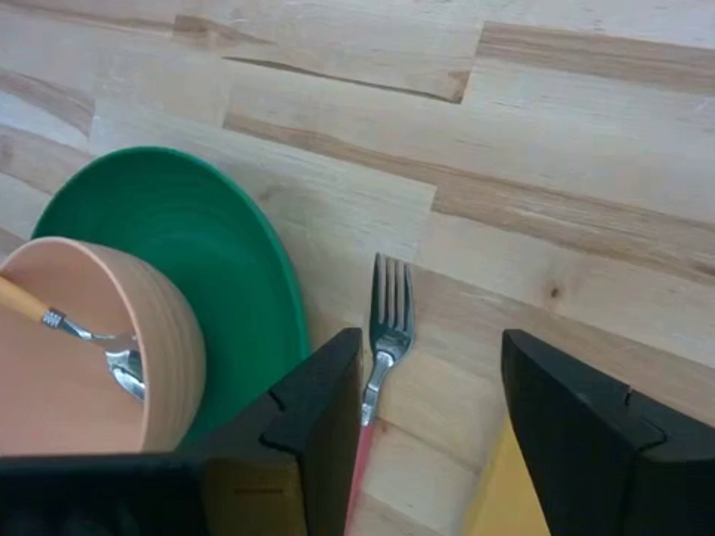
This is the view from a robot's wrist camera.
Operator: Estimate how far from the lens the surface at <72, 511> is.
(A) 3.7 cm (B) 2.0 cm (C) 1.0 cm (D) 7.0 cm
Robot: (A) 3.7 cm
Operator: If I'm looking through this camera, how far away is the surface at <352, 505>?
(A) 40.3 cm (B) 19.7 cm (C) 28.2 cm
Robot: (C) 28.2 cm
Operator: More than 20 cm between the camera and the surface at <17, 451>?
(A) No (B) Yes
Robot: (B) Yes
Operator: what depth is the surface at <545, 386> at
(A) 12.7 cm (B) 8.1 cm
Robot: (B) 8.1 cm
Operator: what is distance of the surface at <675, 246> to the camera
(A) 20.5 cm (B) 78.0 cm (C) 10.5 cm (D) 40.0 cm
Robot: (A) 20.5 cm
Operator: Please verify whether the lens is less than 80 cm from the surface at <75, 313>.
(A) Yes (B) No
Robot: (A) Yes
